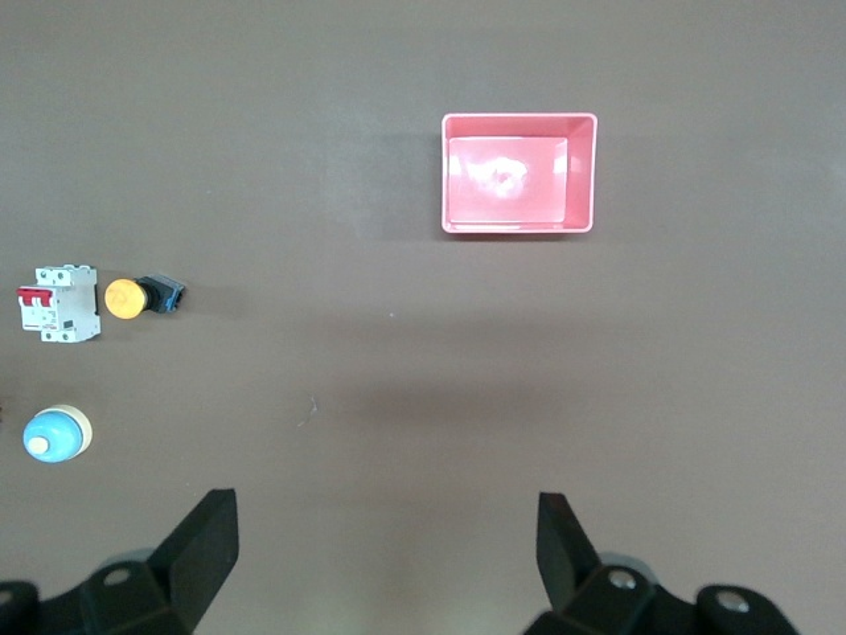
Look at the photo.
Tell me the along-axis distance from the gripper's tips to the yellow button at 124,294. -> 13.3in
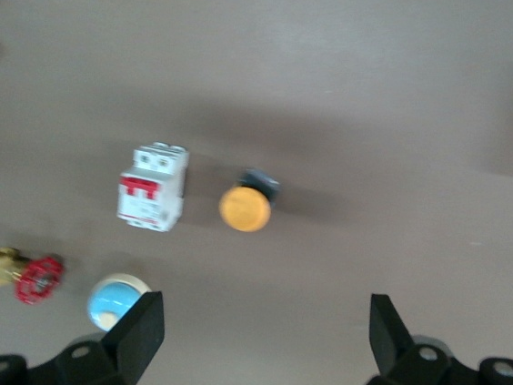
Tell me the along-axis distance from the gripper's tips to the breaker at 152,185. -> 5.8in
